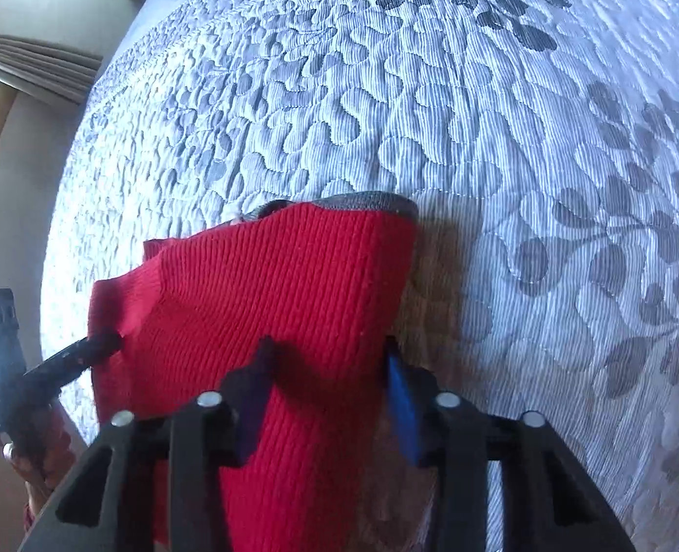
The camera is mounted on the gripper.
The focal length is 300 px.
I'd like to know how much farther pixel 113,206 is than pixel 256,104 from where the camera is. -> 0.088 m
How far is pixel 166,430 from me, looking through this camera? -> 0.066 m
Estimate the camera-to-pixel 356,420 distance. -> 0.111 m
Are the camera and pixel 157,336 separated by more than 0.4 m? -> no
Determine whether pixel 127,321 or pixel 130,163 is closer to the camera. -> pixel 127,321
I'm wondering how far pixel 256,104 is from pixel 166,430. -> 0.219 m
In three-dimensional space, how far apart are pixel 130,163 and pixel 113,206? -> 0.059 m
